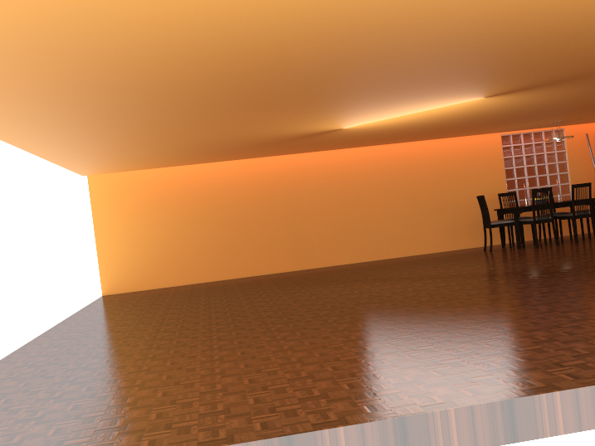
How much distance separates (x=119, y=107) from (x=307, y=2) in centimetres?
246

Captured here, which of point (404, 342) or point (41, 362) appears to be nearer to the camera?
point (404, 342)

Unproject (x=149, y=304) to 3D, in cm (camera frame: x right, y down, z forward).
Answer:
(-168, 93, 843)

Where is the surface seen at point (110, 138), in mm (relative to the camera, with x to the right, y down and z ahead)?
(-1732, -781, 6912)

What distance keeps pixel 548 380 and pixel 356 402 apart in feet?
2.56

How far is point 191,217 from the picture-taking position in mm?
10911

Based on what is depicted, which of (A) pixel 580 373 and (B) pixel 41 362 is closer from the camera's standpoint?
(A) pixel 580 373

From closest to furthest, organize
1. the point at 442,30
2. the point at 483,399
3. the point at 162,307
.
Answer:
the point at 483,399 < the point at 442,30 < the point at 162,307

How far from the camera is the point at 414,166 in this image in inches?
446

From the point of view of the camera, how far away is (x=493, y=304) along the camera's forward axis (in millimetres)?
5180

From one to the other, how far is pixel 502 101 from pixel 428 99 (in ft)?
3.75

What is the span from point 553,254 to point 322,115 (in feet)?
11.7

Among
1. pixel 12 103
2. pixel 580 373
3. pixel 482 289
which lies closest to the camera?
pixel 580 373

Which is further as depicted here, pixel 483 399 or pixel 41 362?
pixel 41 362

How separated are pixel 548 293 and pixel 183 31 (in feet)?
11.0

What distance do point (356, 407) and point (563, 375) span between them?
0.87 metres

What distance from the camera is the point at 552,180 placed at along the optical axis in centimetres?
1163

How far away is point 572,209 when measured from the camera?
392 inches

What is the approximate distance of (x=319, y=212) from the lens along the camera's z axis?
36.6ft

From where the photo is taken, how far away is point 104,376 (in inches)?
167

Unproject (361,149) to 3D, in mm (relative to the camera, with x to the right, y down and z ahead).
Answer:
(977, -1121, 11230)

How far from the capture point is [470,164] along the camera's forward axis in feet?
37.5

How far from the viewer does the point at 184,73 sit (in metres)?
4.45
